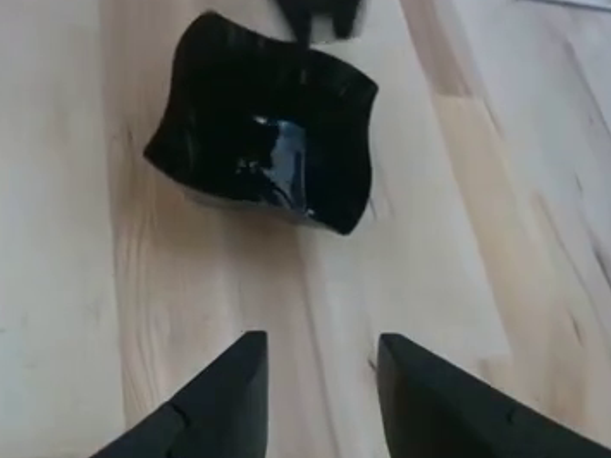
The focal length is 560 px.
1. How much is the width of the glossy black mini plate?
8.2 centimetres
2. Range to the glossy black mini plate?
21.4 centimetres
